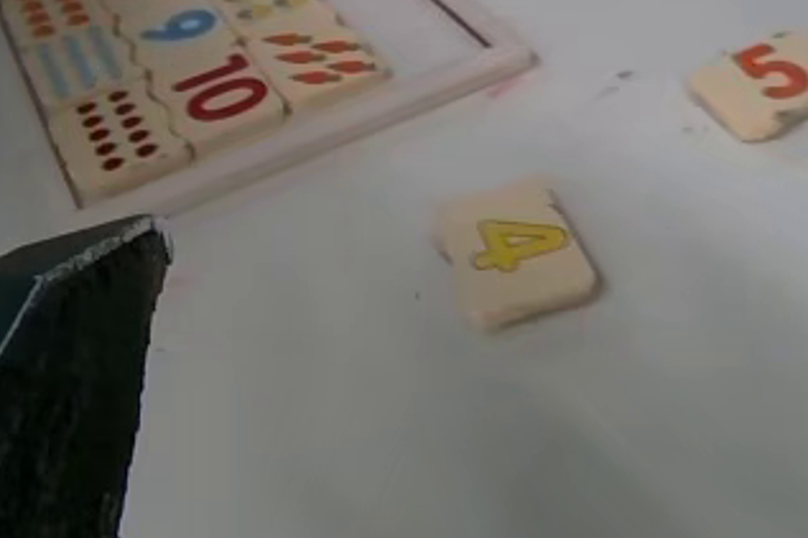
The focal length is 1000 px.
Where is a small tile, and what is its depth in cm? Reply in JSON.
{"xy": [118, 144], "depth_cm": 25.0}
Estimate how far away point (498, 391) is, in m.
0.189
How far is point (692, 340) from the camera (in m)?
0.193
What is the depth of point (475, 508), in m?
0.170
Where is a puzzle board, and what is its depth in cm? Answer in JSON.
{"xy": [207, 24], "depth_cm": 28.8}
